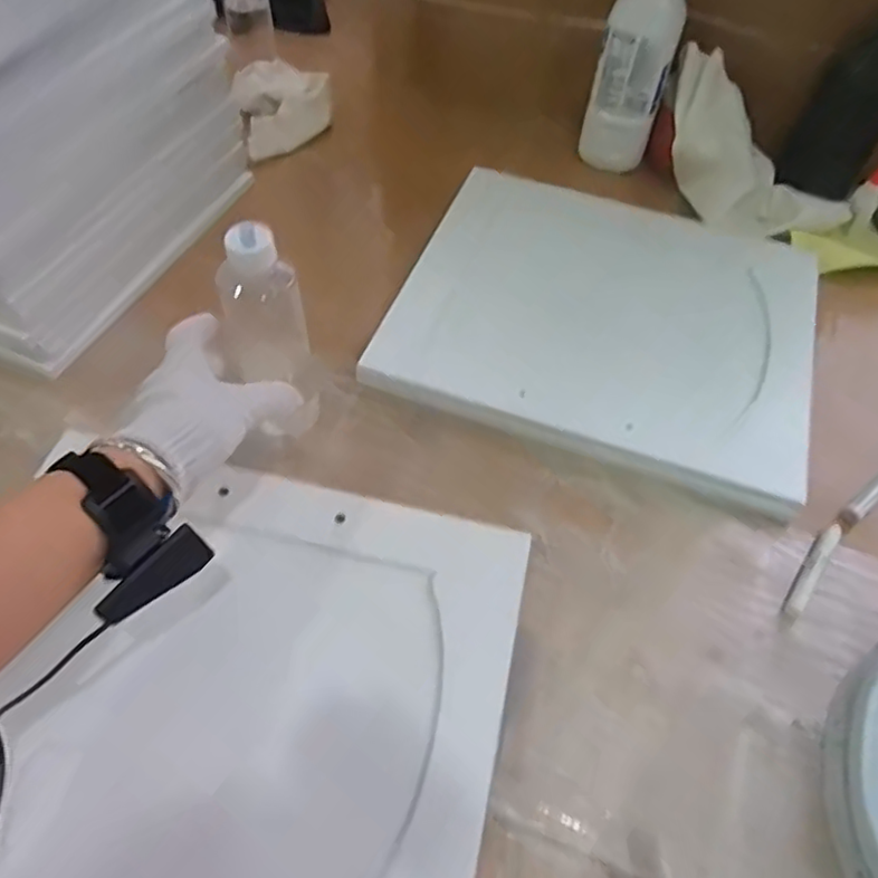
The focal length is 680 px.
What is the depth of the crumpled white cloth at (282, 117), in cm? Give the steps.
Endpoints: (279, 58), (279, 156)
Physical span: about 12.3 cm
Apparent span = 156 - 58 = 98 px
Depth = focal length * physical span / apparent span = 680 * 12.3 / 98 = 85.3 cm
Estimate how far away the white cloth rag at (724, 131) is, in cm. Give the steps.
Endpoints: (684, 46), (835, 228)
Physical span: about 26.8 cm
Apparent span = sqrt((835 - 684)^2 + (228 - 46)^2) = 236 px
Depth = focal length * physical span / apparent span = 680 * 26.8 / 236 = 77.2 cm
